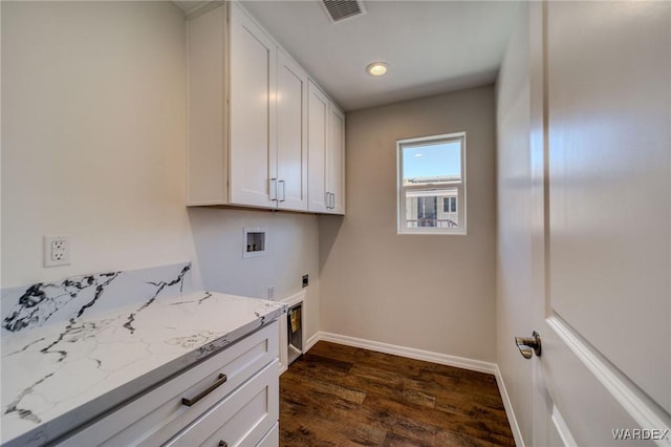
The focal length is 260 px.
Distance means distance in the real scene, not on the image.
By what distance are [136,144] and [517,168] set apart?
1989 mm

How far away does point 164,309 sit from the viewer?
3.72 feet

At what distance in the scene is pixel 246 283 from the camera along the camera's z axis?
1.84 metres

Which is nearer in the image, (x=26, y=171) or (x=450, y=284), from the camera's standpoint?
(x=26, y=171)

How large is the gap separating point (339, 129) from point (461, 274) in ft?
5.84

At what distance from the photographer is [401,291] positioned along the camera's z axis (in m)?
2.47

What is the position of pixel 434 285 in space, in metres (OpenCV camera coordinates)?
(0.91, 0.57, 2.35)

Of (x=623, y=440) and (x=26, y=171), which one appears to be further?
(x=26, y=171)

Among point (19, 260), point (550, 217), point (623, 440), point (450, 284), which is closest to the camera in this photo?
point (623, 440)

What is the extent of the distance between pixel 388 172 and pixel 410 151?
304 mm

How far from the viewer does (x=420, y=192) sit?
98.0 inches

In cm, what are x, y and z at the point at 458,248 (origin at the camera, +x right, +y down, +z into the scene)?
(109, 22, 227)

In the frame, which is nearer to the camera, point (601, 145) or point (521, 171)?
point (601, 145)

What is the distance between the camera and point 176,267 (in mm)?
1369

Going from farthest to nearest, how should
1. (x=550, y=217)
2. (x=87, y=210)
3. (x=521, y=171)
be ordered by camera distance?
1. (x=521, y=171)
2. (x=87, y=210)
3. (x=550, y=217)

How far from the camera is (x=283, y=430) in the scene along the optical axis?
5.12 feet

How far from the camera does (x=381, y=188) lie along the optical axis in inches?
100

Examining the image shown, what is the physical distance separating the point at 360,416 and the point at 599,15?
207cm

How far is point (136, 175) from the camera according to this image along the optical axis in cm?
123

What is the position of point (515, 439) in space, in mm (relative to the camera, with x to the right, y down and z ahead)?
(1039, 1244, 1480)

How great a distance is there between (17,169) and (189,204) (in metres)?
0.62

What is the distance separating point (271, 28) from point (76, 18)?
2.98 feet

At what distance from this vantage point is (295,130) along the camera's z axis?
1854mm
